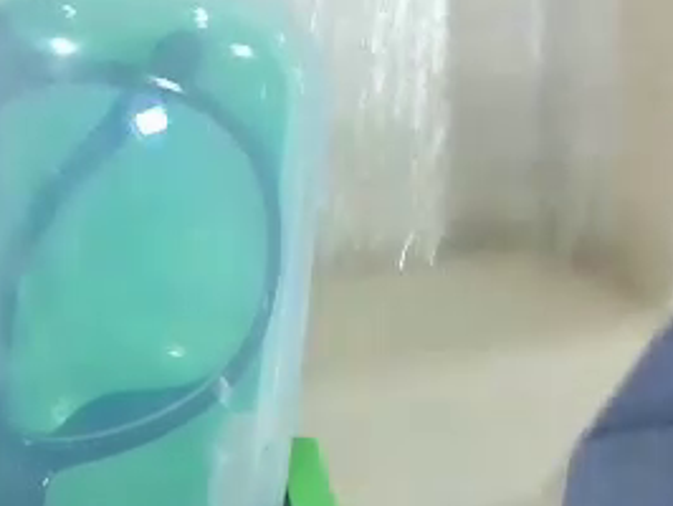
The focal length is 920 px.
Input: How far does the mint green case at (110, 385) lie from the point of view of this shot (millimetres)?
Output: Approx. 123 mm
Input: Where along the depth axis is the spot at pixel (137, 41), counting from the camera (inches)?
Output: Approx. 4.6 in
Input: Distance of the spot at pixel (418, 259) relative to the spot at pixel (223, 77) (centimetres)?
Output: Approx. 27.2 cm
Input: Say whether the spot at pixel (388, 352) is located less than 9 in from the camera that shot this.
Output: No
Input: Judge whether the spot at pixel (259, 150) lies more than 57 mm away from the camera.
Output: Yes
